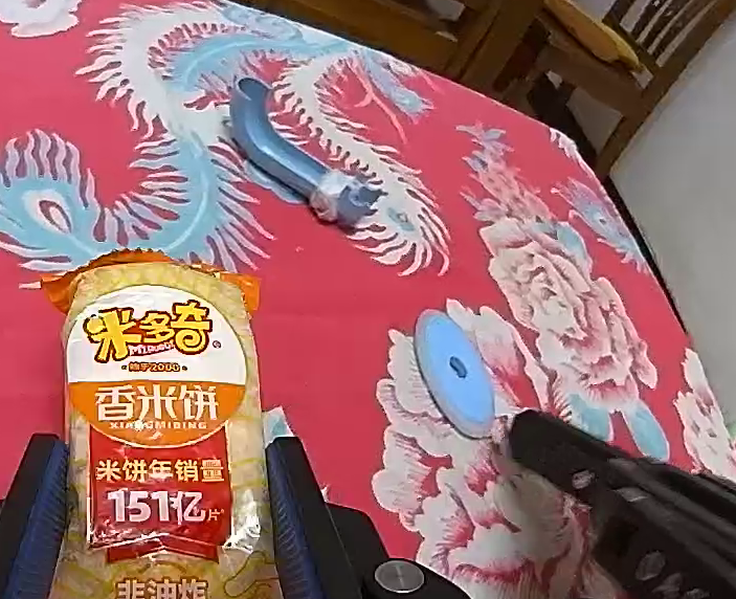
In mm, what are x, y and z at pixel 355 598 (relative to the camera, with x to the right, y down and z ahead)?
(0, 38, 78)

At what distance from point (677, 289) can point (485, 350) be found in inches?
57.74

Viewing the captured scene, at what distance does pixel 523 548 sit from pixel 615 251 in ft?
0.82

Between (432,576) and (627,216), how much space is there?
1.83m

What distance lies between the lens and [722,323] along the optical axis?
1361 mm

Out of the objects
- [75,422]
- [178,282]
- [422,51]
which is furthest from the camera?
[422,51]

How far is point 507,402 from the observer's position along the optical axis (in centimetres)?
24.7

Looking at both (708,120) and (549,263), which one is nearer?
(549,263)

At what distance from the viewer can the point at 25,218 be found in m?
0.18

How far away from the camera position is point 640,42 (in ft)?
5.20

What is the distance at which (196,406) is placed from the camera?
115 millimetres

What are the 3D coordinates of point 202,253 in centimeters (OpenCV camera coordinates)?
(-5.6, -1.5, 21.3)

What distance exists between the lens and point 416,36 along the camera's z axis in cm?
98.7

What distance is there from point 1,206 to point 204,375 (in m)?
0.11

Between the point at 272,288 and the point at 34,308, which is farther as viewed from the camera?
the point at 272,288

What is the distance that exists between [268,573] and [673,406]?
281mm

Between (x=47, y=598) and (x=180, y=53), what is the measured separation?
273mm

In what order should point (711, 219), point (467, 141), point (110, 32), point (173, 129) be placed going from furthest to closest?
1. point (711, 219)
2. point (467, 141)
3. point (110, 32)
4. point (173, 129)

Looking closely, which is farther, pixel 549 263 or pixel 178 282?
pixel 549 263

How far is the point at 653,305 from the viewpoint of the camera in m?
0.39

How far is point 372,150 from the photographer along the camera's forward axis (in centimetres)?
31.8

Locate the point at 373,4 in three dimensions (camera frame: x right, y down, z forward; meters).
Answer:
(0.030, -0.453, 0.940)

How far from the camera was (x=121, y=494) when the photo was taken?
102 millimetres
